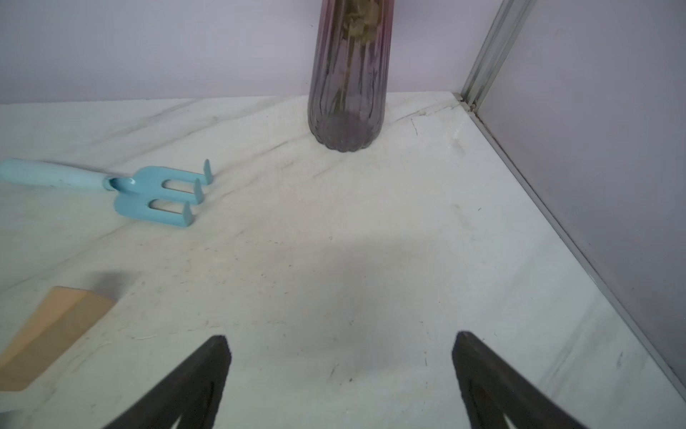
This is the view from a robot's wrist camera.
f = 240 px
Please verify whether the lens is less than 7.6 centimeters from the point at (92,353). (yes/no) No.
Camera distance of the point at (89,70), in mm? ~339 millimeters.
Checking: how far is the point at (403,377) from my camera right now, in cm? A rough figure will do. ~20 centimeters.
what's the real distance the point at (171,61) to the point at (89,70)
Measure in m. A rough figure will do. ~0.11 meters.
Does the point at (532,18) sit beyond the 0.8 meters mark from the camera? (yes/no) No.
